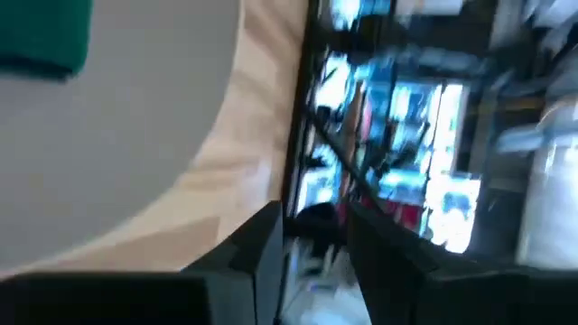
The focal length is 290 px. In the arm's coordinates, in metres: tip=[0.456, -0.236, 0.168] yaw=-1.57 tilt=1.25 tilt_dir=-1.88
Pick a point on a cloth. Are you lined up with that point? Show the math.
Cloth: at (45, 26)
Going straight down, the gripper lands at: (24, 142)
Offset right in the picture ≈ 0.021 m
Offset up in the picture ≈ 0.054 m
Picture right, in the arm's axes = (cos(yaw), sin(yaw)) = (cos(-1.57), sin(-1.57)) = (0.001, -1.000)
Picture up, in the arm's axes = (-sin(yaw), cos(yaw)) = (1.000, 0.001)
Move = offset right · picture right + offset up · picture up = 0.021 · (0.001, -1.000) + 0.054 · (1.000, 0.001) = (0.054, -0.021) m
New position = tip + move = (0.456, -0.236) + (0.054, -0.021) = (0.510, -0.257) m
Distance to move = √(0.054² + (-0.021)²) = 0.058 m
Lined up (within 0.02 m)? 0.058 ≥ 0.02, so no
